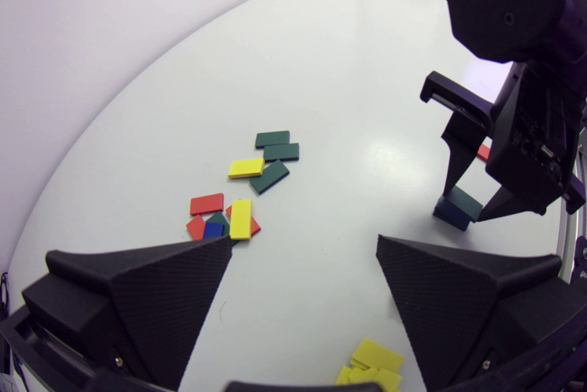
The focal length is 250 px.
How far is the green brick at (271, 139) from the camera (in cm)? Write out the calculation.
Real span ≈ 4.2 cm
Endpoints: (255, 141), (289, 137)
Span in the image = √((289 - 255)² + (141 - 137)²) = 34 px
Distance = focal length × real span / span in the image = 250 × 4.2 / 34 = 30.9 cm
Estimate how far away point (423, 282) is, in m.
0.07
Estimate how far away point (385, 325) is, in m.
0.18
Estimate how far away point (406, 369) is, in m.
0.16
